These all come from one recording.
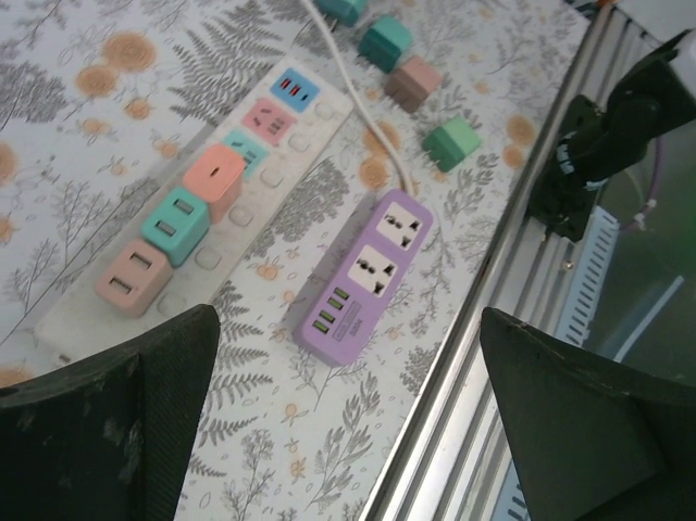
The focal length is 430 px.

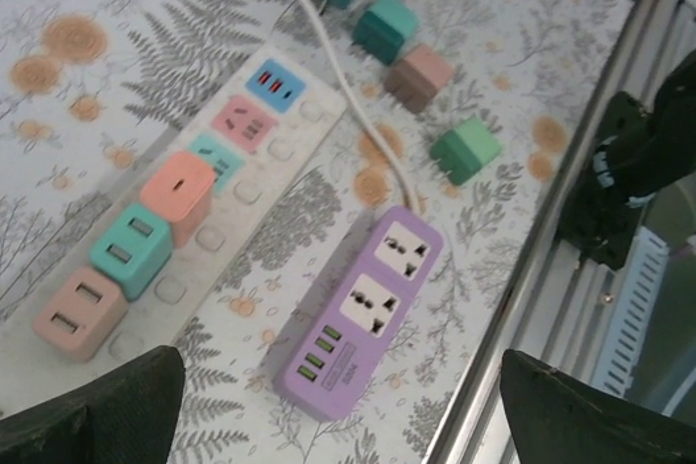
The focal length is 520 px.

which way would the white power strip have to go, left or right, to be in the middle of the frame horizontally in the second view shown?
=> Right
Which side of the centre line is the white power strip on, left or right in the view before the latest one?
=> Left
